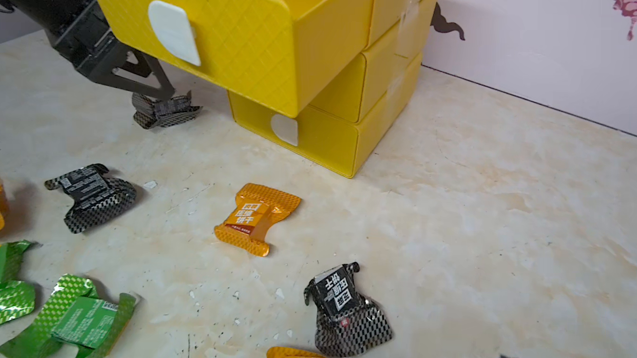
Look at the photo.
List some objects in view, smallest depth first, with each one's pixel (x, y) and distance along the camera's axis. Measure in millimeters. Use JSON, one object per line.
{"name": "black snack packet", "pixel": [349, 323], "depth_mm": 271}
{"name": "black snack packet", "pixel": [98, 199], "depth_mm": 331}
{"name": "orange snack packet", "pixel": [259, 207], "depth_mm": 332}
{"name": "yellow drawer box", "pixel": [341, 146], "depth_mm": 363}

